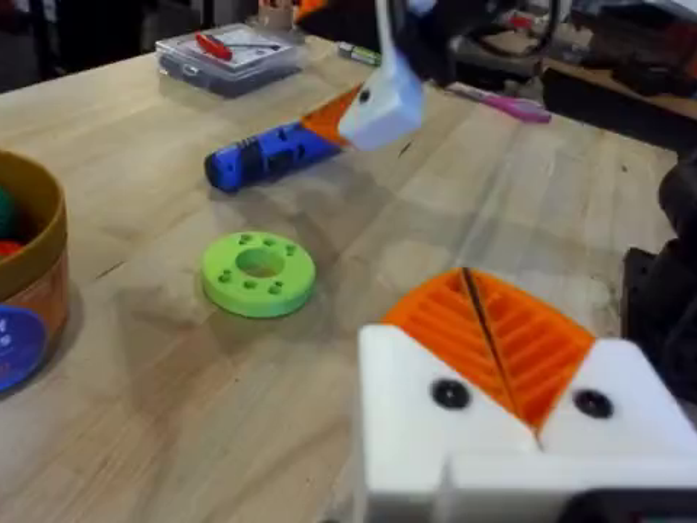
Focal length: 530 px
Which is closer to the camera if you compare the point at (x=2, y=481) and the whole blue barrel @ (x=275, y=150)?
the point at (x=2, y=481)

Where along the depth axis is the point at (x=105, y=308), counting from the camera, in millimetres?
371 mm

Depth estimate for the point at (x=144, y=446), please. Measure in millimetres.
294 mm

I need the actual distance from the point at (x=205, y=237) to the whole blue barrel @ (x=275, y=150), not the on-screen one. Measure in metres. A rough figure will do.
0.13 m

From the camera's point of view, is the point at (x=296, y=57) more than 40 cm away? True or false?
true

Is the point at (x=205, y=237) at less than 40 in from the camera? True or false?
true

